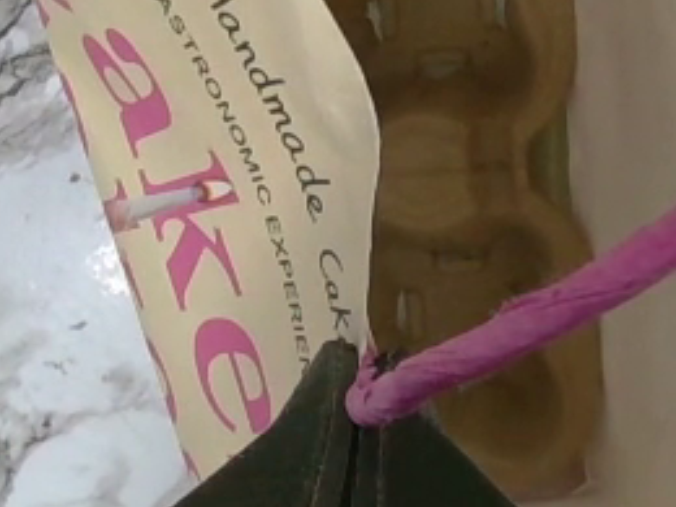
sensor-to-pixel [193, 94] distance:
14.7 centimetres.
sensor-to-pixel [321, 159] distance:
13.6 centimetres.
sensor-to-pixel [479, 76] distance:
33.9 centimetres.
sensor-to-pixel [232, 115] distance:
14.4 centimetres.
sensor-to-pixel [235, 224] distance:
15.1 centimetres.
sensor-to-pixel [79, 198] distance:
38.7 centimetres.
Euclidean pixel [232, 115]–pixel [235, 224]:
1.7 centimetres.
